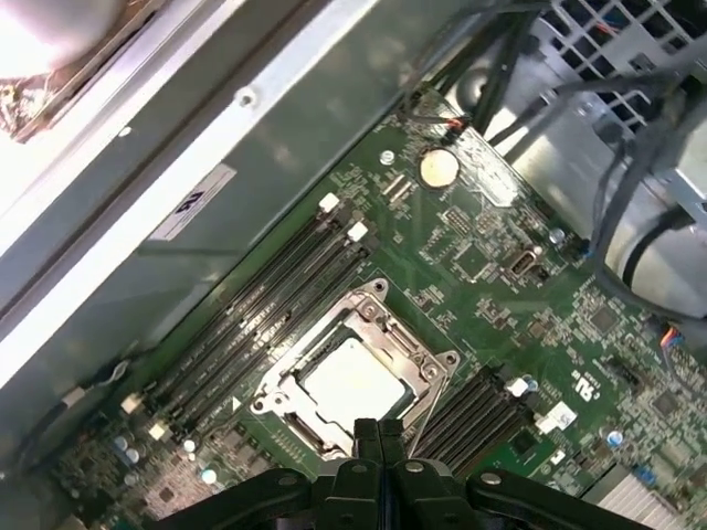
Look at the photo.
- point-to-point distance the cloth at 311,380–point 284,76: Can't see any cloth
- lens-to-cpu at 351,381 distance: 23.3 cm
